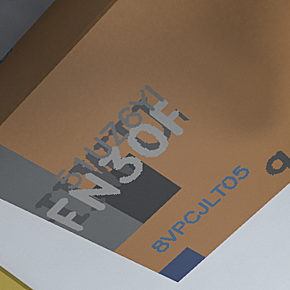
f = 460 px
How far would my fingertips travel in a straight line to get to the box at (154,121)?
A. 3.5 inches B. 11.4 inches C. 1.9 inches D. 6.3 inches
C.

